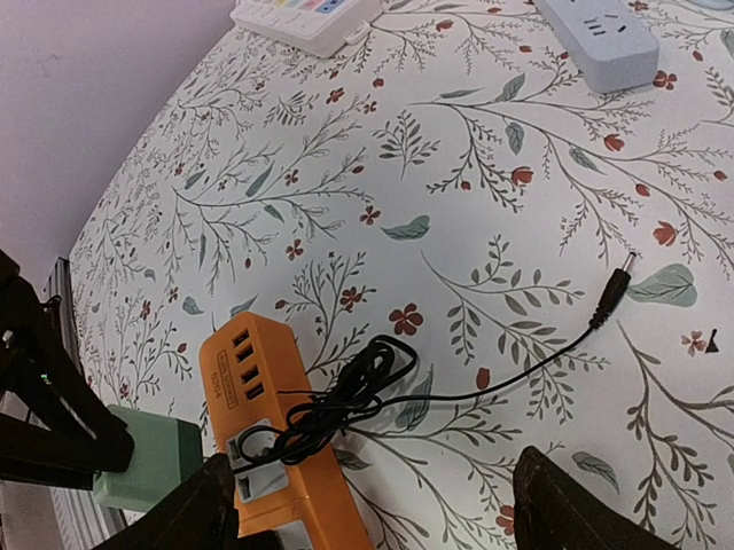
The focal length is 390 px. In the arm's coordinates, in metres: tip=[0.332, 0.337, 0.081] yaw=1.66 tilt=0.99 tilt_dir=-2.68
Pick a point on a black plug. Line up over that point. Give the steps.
Black plug: at (615, 289)
Going straight down, the gripper lands at: (456, 462)
Error right in the image ~ 0.078 m
Error up in the image ~ 0.059 m
Image right, in the arm's axes = (cos(yaw), sin(yaw)) = (cos(1.66), sin(1.66)) = (-0.089, 0.996)
Image up, in the arm's axes = (-sin(yaw), cos(yaw)) = (-0.996, -0.089)
Move = error right * image right + error up * image up = 0.078 * (-0.089, 0.996) + 0.059 * (-0.996, -0.089) = (-0.066, 0.072) m
New position = tip + move = (0.332, 0.337) + (-0.066, 0.072) = (0.266, 0.409) m
Distance to move = sqrt((-0.066)**2 + 0.072**2) = 0.098 m
Lined up already (within 0.02 m)? 0.098 >= 0.02, so no
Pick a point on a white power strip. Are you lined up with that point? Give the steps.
White power strip: at (615, 50)
Going straight down, the gripper lands at: (456, 462)
Error right in the image ~ 0.123 m
Error up in the image ~ 0.173 m
Image right, in the arm's axes = (cos(yaw), sin(yaw)) = (cos(1.66), sin(1.66)) = (-0.089, 0.996)
Image up, in the arm's axes = (-sin(yaw), cos(yaw)) = (-0.996, -0.089)
Move = error right * image right + error up * image up = 0.123 * (-0.089, 0.996) + 0.173 * (-0.996, -0.089) = (-0.183, 0.107) m
New position = tip + move = (0.332, 0.337) + (-0.183, 0.107) = (0.149, 0.444) m
Distance to move = sqrt((-0.183)**2 + 0.107**2) = 0.212 m
Lined up (within 0.02 m)? 0.212 >= 0.02, so no
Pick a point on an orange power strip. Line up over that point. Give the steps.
Orange power strip: at (250, 358)
Going straight down, the gripper lands at: (456, 462)
Error right in the image ~ -0.089 m
Error up in the image ~ 0.051 m
Image right, in the arm's axes = (cos(yaw), sin(yaw)) = (cos(1.66), sin(1.66)) = (-0.089, 0.996)
Image up, in the arm's axes = (-sin(yaw), cos(yaw)) = (-0.996, -0.089)
Move = error right * image right + error up * image up = -0.089 * (-0.089, 0.996) + 0.051 * (-0.996, -0.089) = (-0.043, -0.093) m
New position = tip + move = (0.332, 0.337) + (-0.043, -0.093) = (0.289, 0.244) m
Distance to move = sqrt((-0.043)**2 + (-0.093)**2) = 0.102 m
Lined up already (within 0.02 m)? 0.102 >= 0.02, so no
